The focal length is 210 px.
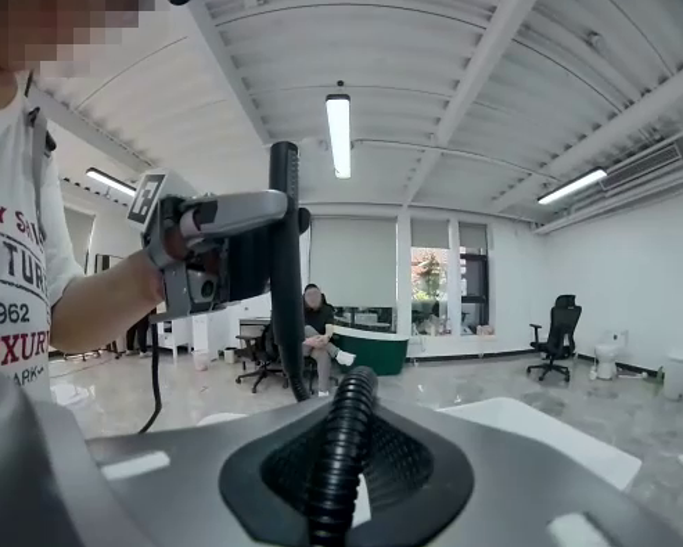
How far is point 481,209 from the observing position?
3.298 metres

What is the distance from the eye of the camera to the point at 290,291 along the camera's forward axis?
0.181m

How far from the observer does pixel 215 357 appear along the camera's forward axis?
3.015m

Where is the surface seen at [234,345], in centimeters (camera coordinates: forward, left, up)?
(331.0, 187.5, -121.5)

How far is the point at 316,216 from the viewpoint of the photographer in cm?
370.4

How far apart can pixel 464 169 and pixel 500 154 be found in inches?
21.42

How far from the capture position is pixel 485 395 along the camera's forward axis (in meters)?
1.758

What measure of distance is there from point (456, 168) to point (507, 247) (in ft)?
6.515

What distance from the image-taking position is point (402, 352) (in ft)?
8.736

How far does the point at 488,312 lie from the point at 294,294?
4.280 metres

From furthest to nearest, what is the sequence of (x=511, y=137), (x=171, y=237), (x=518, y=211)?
1. (x=518, y=211)
2. (x=511, y=137)
3. (x=171, y=237)

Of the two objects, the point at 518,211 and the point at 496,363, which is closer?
the point at 496,363

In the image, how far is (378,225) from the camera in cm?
363.0

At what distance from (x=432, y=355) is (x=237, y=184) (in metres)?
4.237

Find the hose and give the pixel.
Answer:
(335, 464)

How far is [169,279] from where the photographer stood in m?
0.173

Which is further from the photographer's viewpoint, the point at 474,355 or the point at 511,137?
the point at 474,355

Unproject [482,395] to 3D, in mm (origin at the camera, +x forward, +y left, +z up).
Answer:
(1775, -1559, -1332)
